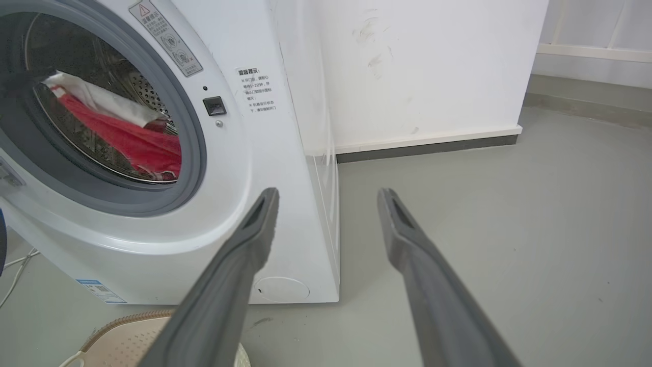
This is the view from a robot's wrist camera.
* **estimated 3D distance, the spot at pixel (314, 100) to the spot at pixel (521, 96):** 794 mm
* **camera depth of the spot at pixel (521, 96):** 823 mm
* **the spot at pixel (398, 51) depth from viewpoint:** 775 mm
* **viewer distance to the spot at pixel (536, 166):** 824 mm
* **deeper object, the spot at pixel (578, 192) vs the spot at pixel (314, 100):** the spot at pixel (578, 192)
